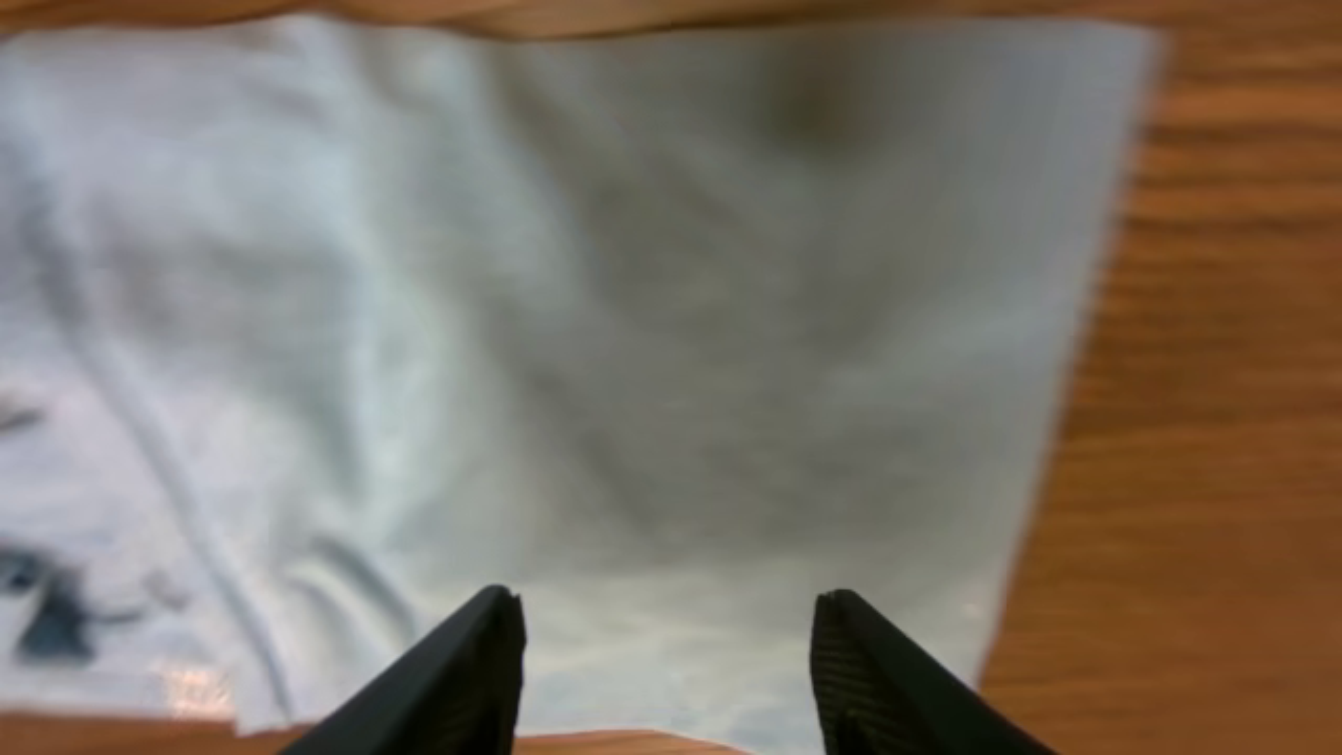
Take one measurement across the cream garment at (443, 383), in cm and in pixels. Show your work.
True span ≈ 25.0 cm
Opposite edges: (45, 382), (1060, 387)
Apparent span = √((1060 - 45)² + (387 - 382)²) = 1015 px
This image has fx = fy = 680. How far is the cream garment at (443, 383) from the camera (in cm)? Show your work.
Distance from the camera = focal length × true span / apparent span = 680 × 25.0 / 1015 = 16.7 cm
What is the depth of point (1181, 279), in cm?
14.4
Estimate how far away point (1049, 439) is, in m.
0.16
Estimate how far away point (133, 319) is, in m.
0.16
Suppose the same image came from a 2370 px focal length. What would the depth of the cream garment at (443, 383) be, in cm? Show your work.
Distance from the camera = focal length × true span / apparent span = 2370 × 25.0 / 1015 = 58.4 cm
